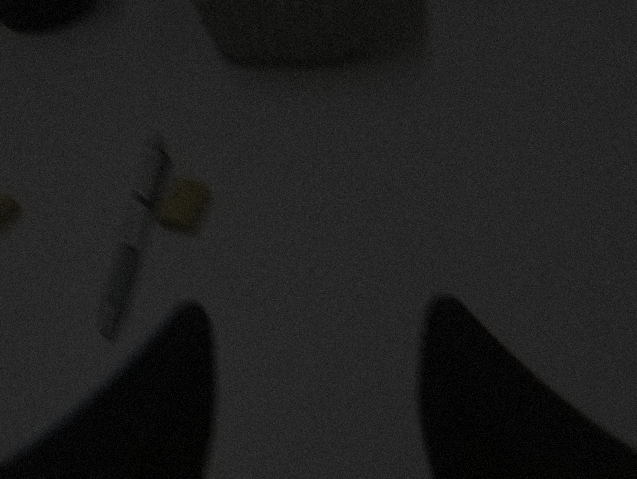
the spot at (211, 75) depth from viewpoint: 0.49 m
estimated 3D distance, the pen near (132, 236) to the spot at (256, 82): 0.15 m
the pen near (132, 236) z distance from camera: 0.40 m
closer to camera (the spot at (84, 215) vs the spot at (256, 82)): the spot at (84, 215)
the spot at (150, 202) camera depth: 0.41 m
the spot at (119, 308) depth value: 0.37 m
